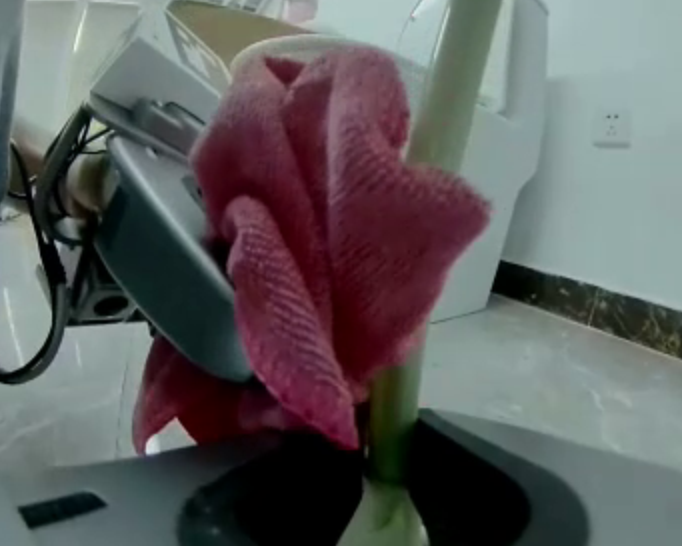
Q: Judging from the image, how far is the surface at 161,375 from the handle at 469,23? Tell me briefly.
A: Approximately 15.2 cm.
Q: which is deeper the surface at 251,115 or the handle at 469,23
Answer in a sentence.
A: I think the surface at 251,115.
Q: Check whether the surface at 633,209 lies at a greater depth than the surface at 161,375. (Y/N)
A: Y
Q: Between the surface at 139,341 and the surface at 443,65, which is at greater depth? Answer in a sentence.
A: The surface at 139,341 is the farther one.
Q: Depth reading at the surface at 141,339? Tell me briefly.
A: Roughly 40.9 cm from the viewpoint.
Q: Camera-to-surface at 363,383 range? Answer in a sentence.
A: Its depth is about 7.1 cm.
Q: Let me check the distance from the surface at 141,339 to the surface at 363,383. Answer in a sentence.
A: I'd say 45.8 cm.
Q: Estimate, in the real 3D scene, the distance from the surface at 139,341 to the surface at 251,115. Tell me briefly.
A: 44.8 cm or so.
